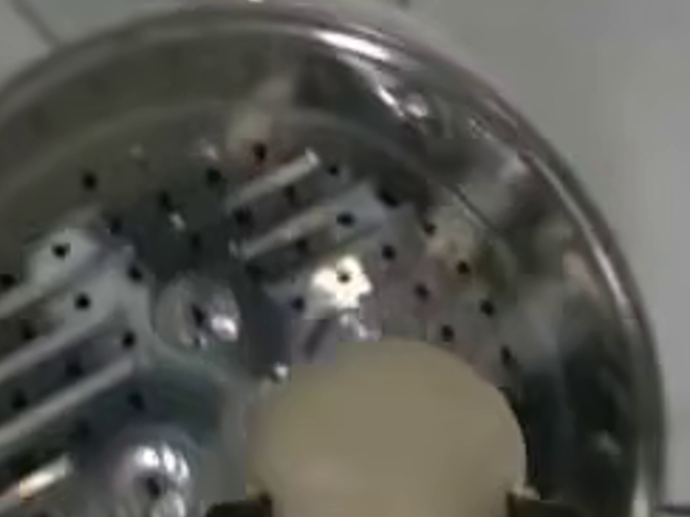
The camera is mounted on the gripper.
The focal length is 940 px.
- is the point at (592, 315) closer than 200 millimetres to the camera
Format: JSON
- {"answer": false}
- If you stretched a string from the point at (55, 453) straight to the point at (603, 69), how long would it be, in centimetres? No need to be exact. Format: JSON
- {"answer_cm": 47}
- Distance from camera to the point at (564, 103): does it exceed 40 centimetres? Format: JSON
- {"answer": true}
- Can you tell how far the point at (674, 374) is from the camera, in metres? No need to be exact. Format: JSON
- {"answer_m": 0.61}
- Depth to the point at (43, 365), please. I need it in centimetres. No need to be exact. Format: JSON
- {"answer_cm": 37}
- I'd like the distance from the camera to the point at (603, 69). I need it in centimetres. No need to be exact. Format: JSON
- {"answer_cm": 66}
